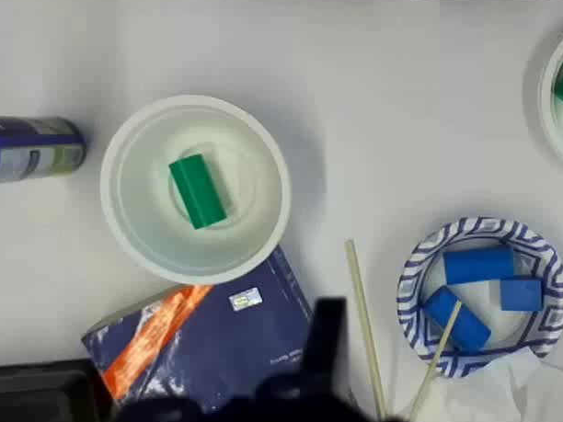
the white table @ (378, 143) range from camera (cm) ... 60.0
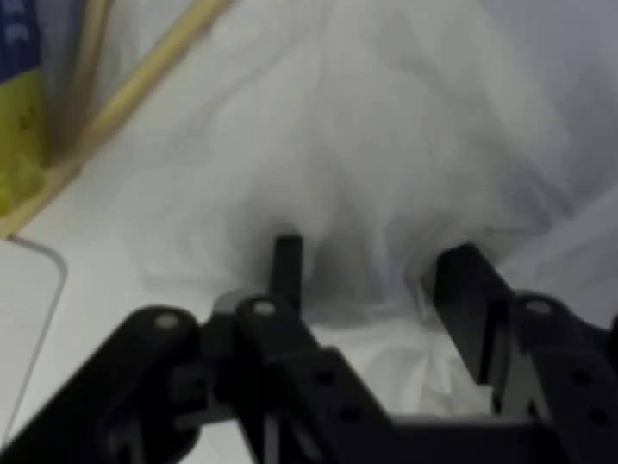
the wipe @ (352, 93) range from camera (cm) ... 16.0
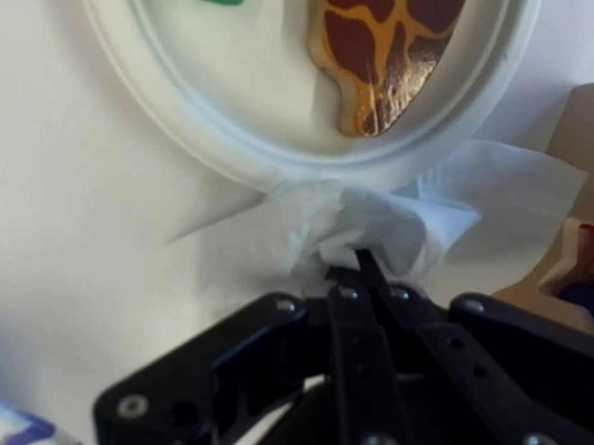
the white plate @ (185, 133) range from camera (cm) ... 12.9
